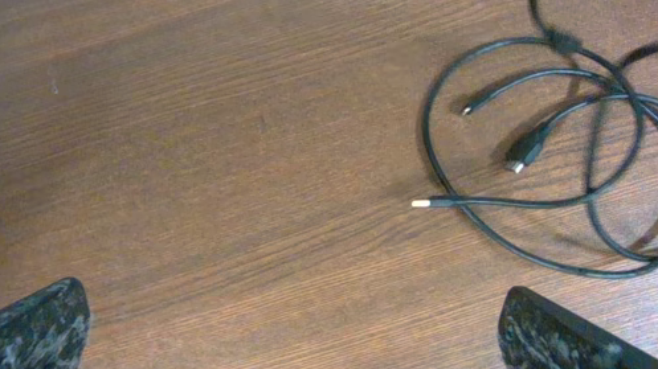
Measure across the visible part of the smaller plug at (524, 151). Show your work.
Physical size ~ 4.8 cm
Edge pixels: (508, 168), (547, 129)
Apparent size = sqrt((547 - 508)**2 + (168 - 129)**2) = 55 px
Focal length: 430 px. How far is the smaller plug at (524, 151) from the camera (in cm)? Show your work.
Depth = focal length * physical size / apparent size = 430 * 4.8 / 55 = 37.5 cm
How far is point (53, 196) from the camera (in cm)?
40.0
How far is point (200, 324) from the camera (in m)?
0.354
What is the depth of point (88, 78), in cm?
43.1
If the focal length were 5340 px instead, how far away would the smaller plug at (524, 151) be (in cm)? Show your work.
Depth = focal length * physical size / apparent size = 5340 * 4.8 / 55 = 466.0 cm
